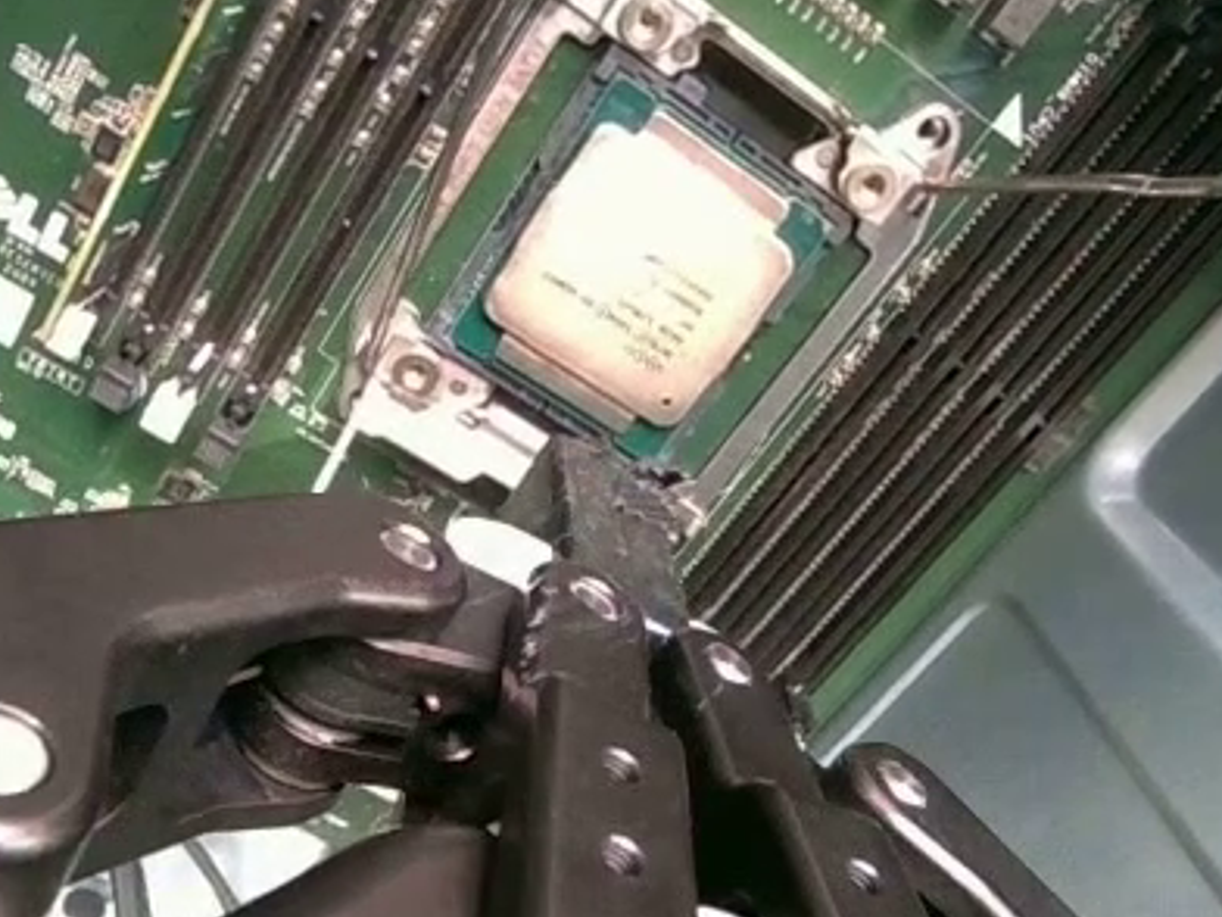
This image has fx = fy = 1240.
The span of the cpu from edge to edge is 0.04 m.
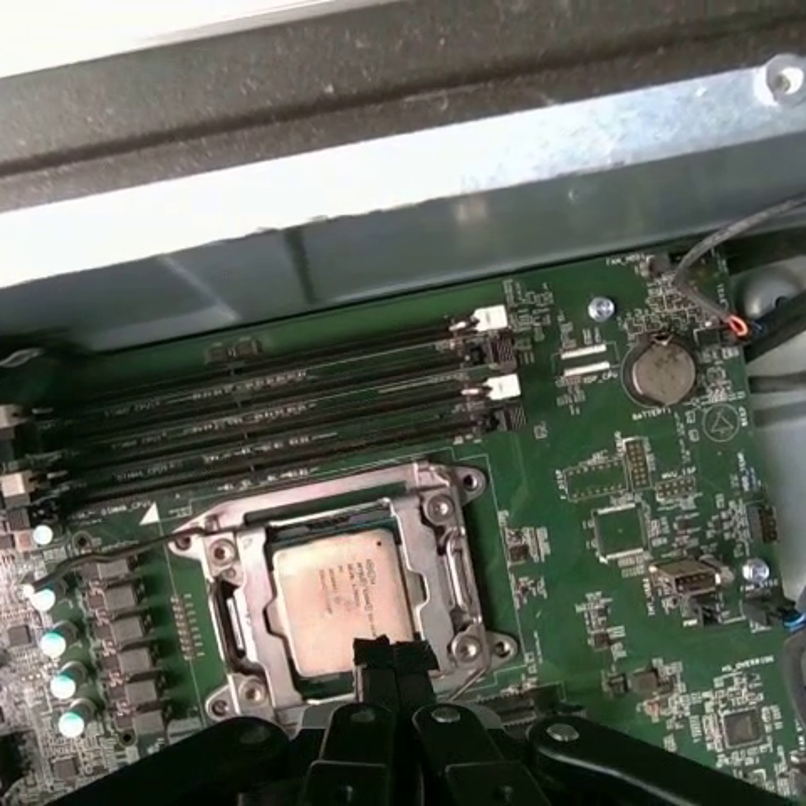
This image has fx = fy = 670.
The span of the coin battery from edge to edge is 0.02 m.
